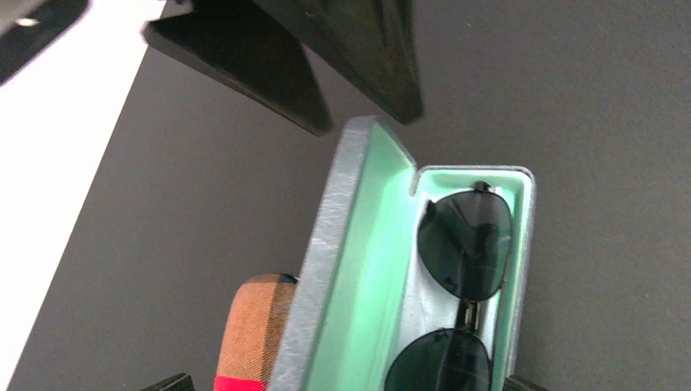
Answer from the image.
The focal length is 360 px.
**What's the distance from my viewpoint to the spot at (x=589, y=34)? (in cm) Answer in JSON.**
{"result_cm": 20.9}

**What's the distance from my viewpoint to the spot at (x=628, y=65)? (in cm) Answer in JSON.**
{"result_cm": 19.2}

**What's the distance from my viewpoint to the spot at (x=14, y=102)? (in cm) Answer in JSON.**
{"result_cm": 47.1}

